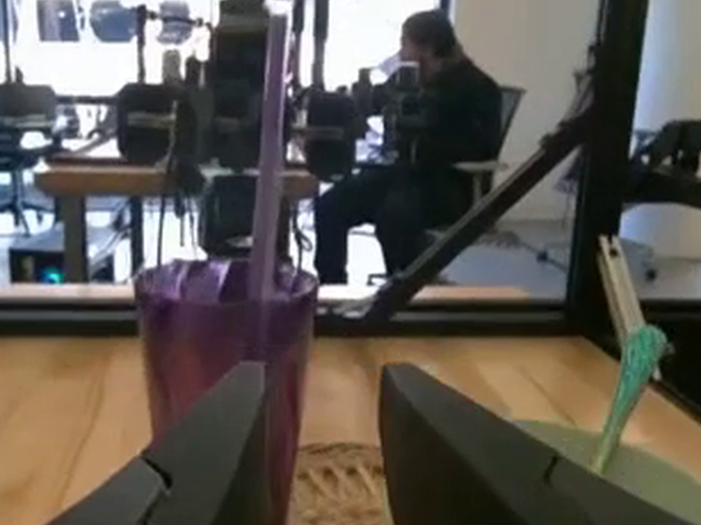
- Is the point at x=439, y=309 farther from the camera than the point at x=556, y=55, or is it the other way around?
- The point at x=556, y=55
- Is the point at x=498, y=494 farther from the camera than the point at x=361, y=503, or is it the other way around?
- The point at x=361, y=503
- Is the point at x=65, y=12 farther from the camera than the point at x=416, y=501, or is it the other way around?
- The point at x=65, y=12
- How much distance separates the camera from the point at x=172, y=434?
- 3.1 inches
